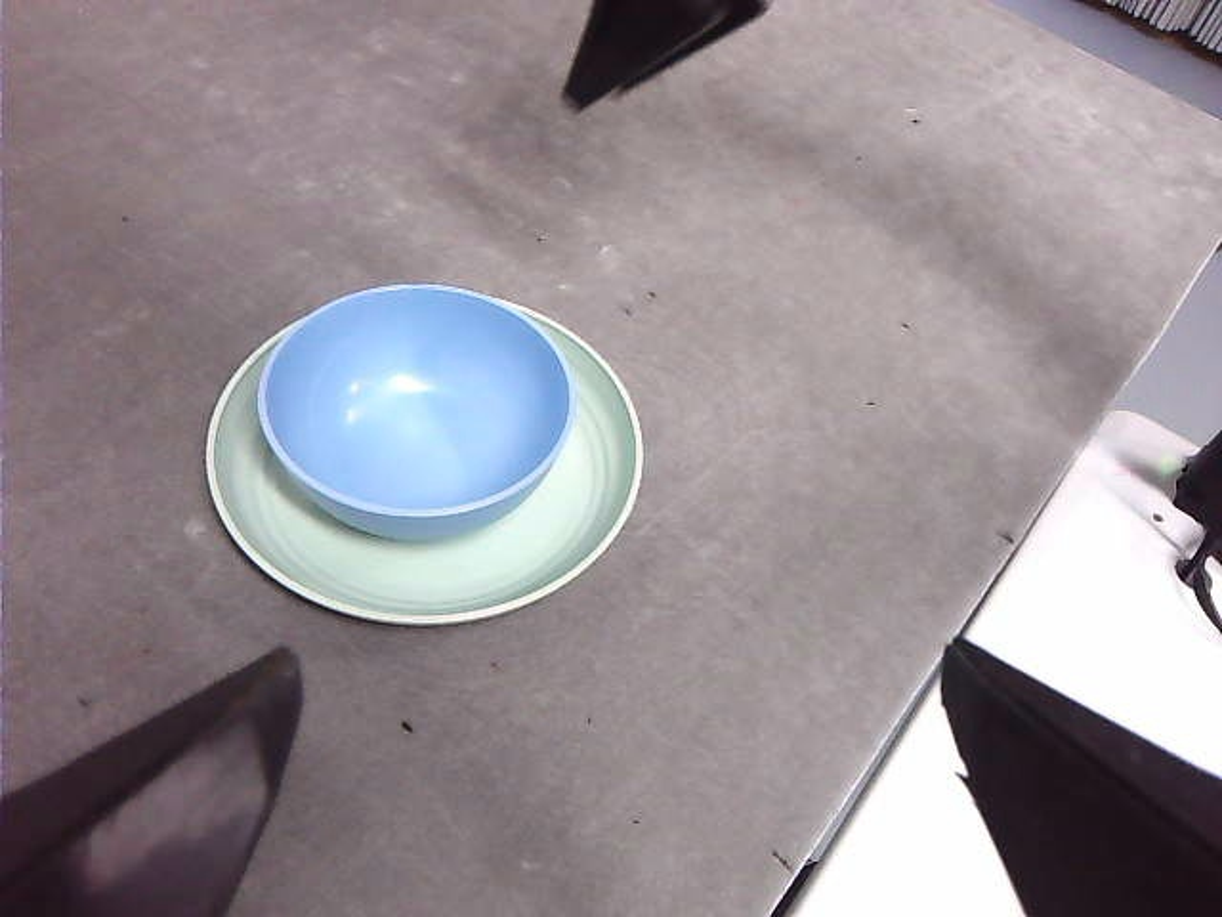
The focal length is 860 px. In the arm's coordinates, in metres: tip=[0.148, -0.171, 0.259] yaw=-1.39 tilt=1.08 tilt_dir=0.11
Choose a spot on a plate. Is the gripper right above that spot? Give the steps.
Plate: at (585, 486)
Spot straight below the gripper: below the image
Error right in the image ≈ 0.006 m
Error up in the image ≈ 0.215 m
Image right, in the arm's axes = (cos(yaw), sin(yaw)) = (cos(-1.39), sin(-1.39)) = (0.180, -0.984)
Image up, in the arm's axes = (-sin(yaw), cos(yaw)) = (0.984, 0.180)
Move = error right × image right + error up × image up = 0.006 × (0.180, -0.984) + 0.215 × (0.984, 0.180) = (0.213, 0.033) m
Target = tip + move = (0.148, -0.171) + (0.213, 0.033) = (0.361, -0.138) m
Length of the move = √(0.213² + 0.033²) = 0.216 m
Lined up (within 0.02 m)? 0.216 ≥ 0.02, so no
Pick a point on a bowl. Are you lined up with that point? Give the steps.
Bowl: at (413, 409)
Spot straight below the gripper: below the image
Error right in the image ≈ -0.083 m
Error up in the image ≈ 0.253 m
Image right, in the arm's axes = (cos(yaw), sin(yaw)) = (cos(-1.39), sin(-1.39)) = (0.180, -0.984)
Image up, in the arm's axes = (-sin(yaw), cos(yaw)) = (0.984, 0.180)
Move = error right × image right + error up × image up = -0.083 × (0.180, -0.984) + 0.253 × (0.984, 0.180) = (0.234, 0.127) m
Target = tip + move = (0.148, -0.171) + (0.234, 0.127) = (0.382, -0.044) m
Length of the move = √(0.234² + 0.127²) = 0.266 m
Lined up (within 0.02 m)? 0.266 ≥ 0.02, so no
